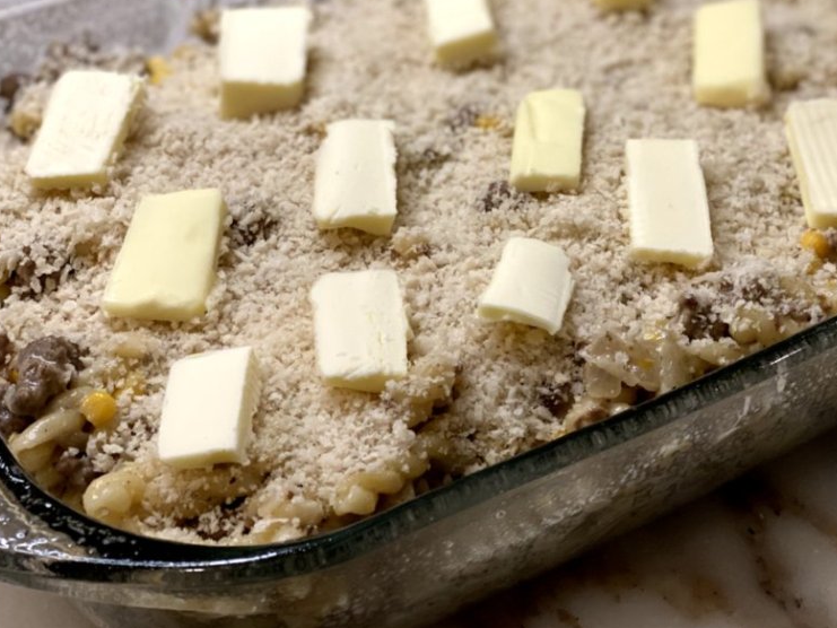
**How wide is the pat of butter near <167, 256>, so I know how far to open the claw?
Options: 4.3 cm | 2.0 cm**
2.0 cm

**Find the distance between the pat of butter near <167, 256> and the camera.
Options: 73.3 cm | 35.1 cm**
35.1 cm

